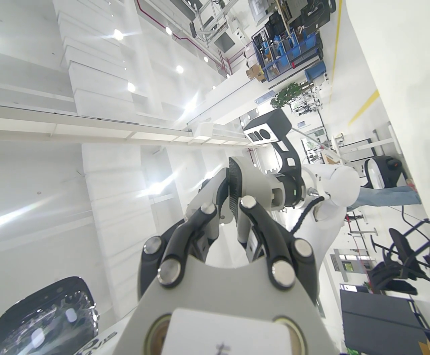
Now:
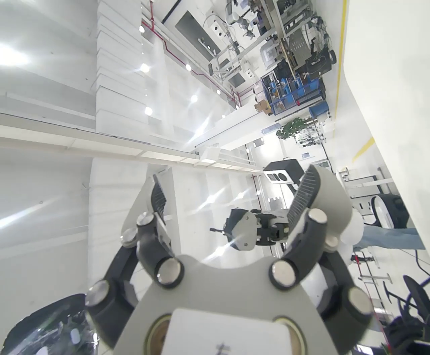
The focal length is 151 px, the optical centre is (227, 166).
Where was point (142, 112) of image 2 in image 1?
[125, 88]
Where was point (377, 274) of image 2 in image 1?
[365, 229]
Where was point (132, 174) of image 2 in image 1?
[126, 158]
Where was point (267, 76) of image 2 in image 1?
[258, 35]
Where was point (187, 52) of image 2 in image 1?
[164, 11]
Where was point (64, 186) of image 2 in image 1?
[57, 175]
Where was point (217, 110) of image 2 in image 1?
[206, 80]
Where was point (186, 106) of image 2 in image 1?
[172, 78]
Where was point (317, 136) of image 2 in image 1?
[314, 102]
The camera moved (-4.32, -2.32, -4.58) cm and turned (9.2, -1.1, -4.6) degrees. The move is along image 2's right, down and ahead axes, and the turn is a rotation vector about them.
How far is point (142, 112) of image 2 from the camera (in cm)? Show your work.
Same point in image 1: (125, 88)
Lens distortion: small
With the camera's turn undone = (125, 88) rotated by (-9.2, 1.1, 4.6) degrees = (141, 110)
Shift in y = 110 − 112 = -2 px, too small to triangulate
Depth by eye ≈ 457.8 cm
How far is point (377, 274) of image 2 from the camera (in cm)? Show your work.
Same point in image 1: (365, 229)
Lens distortion: small
With the camera's turn undone = (365, 229) rotated by (-9.2, 1.1, 4.6) degrees = (377, 274)
Shift in x = 377 − 377 = 0 px, too small to triangulate
Depth by eye ≈ 380.2 cm
